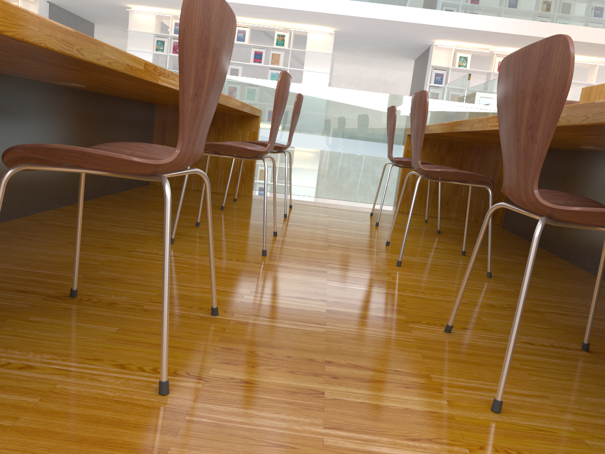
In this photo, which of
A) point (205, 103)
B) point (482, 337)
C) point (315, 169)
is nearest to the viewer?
point (205, 103)

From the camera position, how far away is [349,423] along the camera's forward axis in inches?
34.7

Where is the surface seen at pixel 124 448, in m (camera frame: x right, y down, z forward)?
(-0.25, 0.31, 0.74)

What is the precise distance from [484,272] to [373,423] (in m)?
1.42

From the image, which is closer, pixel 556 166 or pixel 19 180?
pixel 19 180

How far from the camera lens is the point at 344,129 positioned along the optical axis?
3.74 m

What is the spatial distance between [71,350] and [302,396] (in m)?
0.46

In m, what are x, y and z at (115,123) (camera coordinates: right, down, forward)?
(-1.06, -0.59, 2.97)

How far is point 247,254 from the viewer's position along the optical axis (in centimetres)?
198

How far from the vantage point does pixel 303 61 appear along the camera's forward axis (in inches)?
449

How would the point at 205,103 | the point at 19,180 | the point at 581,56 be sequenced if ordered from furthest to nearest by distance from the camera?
the point at 581,56
the point at 19,180
the point at 205,103

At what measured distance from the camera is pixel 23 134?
2096mm

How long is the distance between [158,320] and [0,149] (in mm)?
1191

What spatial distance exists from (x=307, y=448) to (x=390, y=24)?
8359mm

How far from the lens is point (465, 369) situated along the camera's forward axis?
1.16m

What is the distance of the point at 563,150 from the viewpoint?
2.83 meters

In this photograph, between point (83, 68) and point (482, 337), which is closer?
point (83, 68)

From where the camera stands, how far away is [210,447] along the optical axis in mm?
772

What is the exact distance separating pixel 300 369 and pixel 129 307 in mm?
491

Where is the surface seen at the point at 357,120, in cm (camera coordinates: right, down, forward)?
(39, -76, 373)

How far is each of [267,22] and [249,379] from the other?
907 centimetres

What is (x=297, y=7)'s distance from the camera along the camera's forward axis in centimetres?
800
